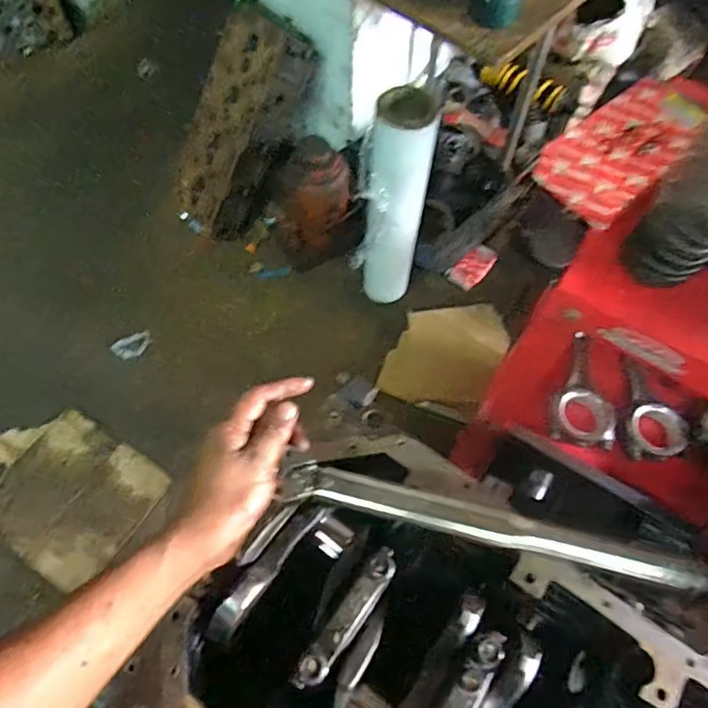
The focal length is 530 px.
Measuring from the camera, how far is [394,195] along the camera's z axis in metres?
0.951

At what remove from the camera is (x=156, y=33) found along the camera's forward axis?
185.5 cm

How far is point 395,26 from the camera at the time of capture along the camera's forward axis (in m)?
1.144

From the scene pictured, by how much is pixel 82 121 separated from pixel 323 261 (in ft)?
4.305

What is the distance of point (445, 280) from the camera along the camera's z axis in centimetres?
132.5

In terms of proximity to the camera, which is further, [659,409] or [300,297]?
[300,297]

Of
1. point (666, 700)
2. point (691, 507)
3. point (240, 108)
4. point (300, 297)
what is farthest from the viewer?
point (300, 297)

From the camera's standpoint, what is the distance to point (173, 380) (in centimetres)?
138.7

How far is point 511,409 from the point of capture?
2.338 feet

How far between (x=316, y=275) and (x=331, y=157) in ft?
0.927

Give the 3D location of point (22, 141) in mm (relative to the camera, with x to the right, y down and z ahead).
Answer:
(-1175, -754, 1883)

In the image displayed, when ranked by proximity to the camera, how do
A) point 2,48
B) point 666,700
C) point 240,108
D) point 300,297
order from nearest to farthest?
1. point 666,700
2. point 240,108
3. point 300,297
4. point 2,48

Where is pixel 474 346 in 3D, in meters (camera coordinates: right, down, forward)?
(0.266, -0.018, 1.173)

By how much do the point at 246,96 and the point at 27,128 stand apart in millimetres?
1210

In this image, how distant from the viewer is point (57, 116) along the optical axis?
6.214 ft

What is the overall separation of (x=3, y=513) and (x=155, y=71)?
5.216 feet

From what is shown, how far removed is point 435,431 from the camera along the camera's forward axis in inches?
40.61

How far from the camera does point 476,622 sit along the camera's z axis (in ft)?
1.359

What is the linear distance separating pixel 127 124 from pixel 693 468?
6.983ft

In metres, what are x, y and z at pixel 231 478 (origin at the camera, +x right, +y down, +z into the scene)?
(-0.085, 0.087, 0.369)

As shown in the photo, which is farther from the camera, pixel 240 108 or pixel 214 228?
pixel 214 228

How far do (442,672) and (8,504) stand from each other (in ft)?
3.360

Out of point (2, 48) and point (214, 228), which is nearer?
point (214, 228)
